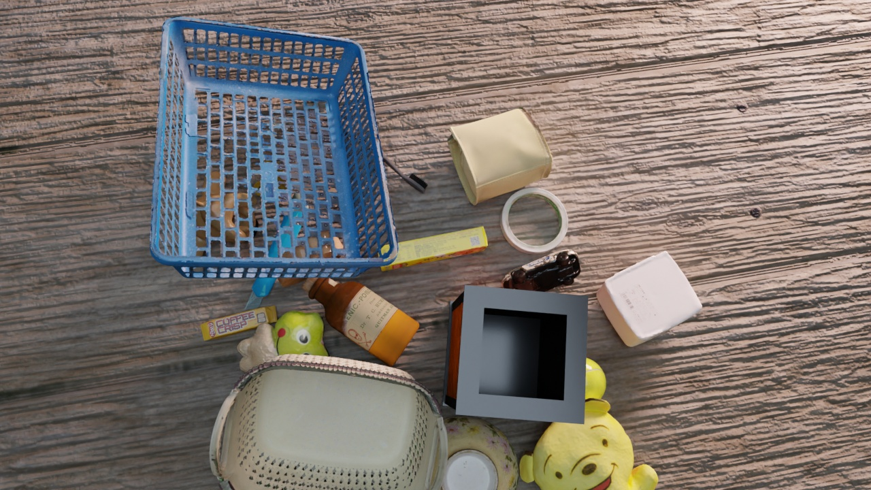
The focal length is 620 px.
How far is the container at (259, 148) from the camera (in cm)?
76.4
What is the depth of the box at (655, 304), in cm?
86.1
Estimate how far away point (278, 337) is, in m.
0.789
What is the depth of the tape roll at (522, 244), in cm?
88.1
